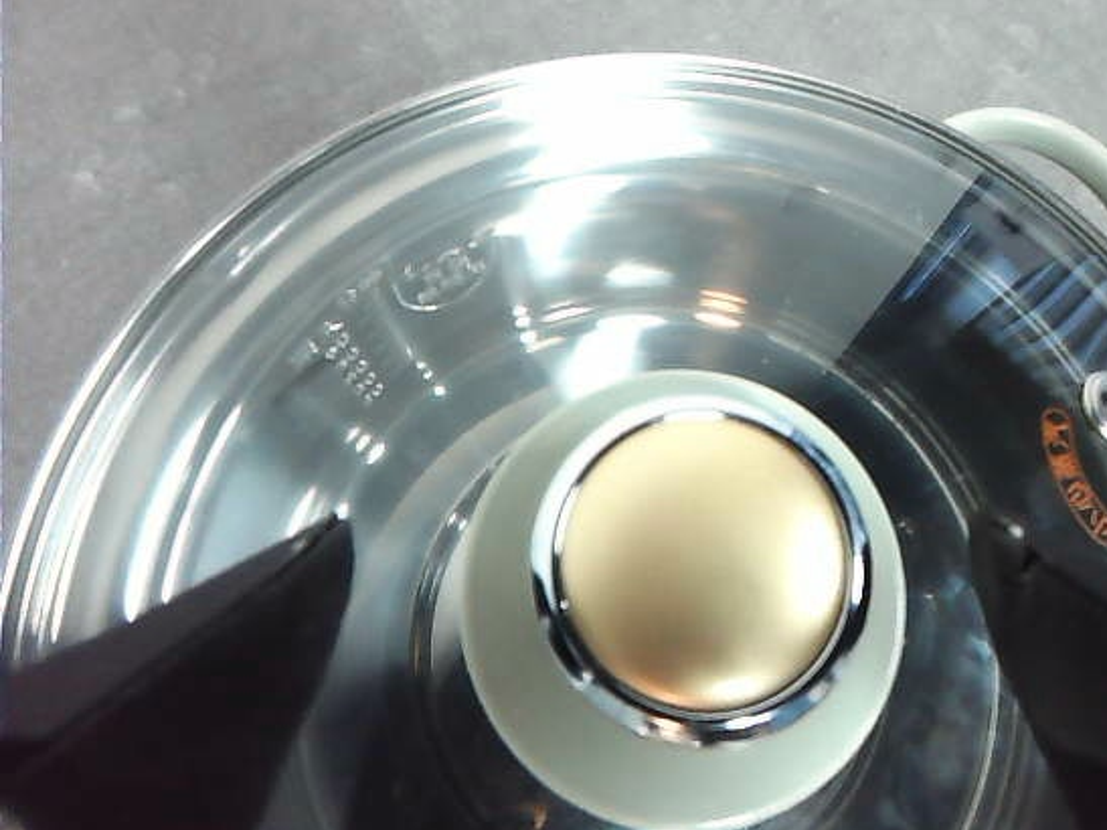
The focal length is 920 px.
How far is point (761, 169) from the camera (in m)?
0.21
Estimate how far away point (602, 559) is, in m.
0.12
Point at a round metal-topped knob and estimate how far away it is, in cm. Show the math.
Position in the image: (703, 545)
Edge pixels: (703, 416), (703, 713)
Size in the image = 713 - 416 = 297 px
True size: about 3.9 cm
Distance = focal length * true size / size in the image = 920 * 3.9 / 297 = 12.1 cm
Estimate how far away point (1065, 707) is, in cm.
10.9
